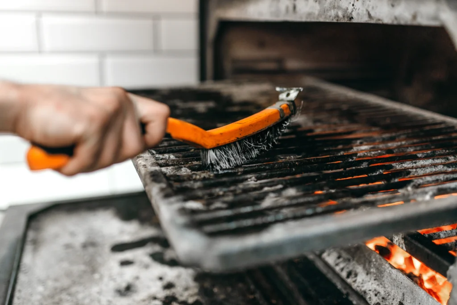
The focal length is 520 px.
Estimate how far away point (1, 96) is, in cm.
41.7
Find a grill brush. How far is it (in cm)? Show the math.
Pixel: (209, 142)
Endpoints: (29, 165), (289, 121)
Span in pixels = sqrt((289 - 29)**2 + (165 - 121)**2) = 264 px
Real span ~ 29.0 cm
Distance = focal length * real span / span in pixels = 520 * 29.0 / 264 = 57.1 cm
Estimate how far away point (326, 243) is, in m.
0.440
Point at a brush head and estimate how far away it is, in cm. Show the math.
Pixel: (252, 141)
Endpoints: (211, 170), (302, 89)
Span in pixels = sqrt((302 - 211)**2 + (170 - 89)**2) = 122 px
Real span ~ 14.0 cm
Distance = focal length * real span / span in pixels = 520 * 14.0 / 122 = 59.7 cm
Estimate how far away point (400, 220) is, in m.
0.454
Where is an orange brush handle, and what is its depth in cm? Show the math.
Pixel: (180, 134)
Endpoints: (27, 160), (292, 113)
Span in pixels = sqrt((292 - 27)**2 + (160 - 113)**2) = 269 px
Real span ~ 27.9 cm
Distance = focal length * real span / span in pixels = 520 * 27.9 / 269 = 53.9 cm
